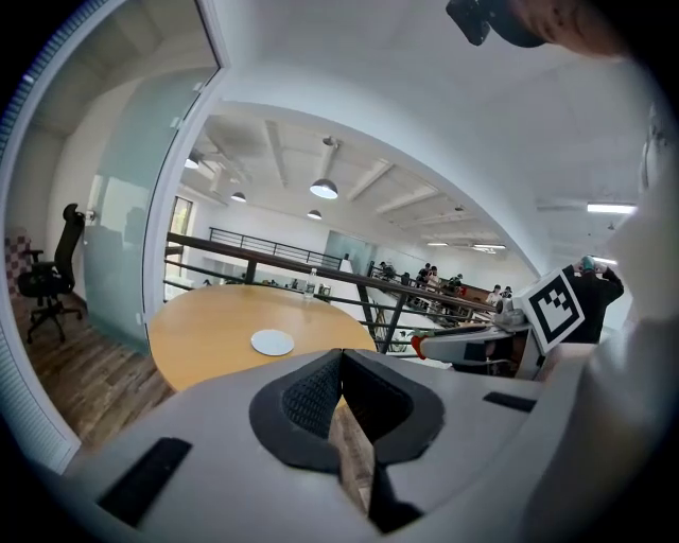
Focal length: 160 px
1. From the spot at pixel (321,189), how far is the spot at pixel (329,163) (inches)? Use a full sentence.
Going straight from the spot at pixel (321,189) to the spot at pixel (329,163) covers 88.5 inches.
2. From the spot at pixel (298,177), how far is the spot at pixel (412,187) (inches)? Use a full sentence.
Going straight from the spot at pixel (298,177) to the spot at pixel (412,187) covers 154.9 inches.
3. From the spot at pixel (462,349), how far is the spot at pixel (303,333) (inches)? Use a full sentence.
Going straight from the spot at pixel (462,349) to the spot at pixel (303,333) covers 24.4 inches.
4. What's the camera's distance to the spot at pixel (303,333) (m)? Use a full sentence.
The range from the camera to the spot at pixel (303,333) is 0.653 meters.
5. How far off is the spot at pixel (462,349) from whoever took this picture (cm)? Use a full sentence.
The spot at pixel (462,349) lies at roughly 13.7 centimeters from the camera.
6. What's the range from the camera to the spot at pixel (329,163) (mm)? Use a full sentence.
The spot at pixel (329,163) appears at a camera distance of 4153 millimeters.
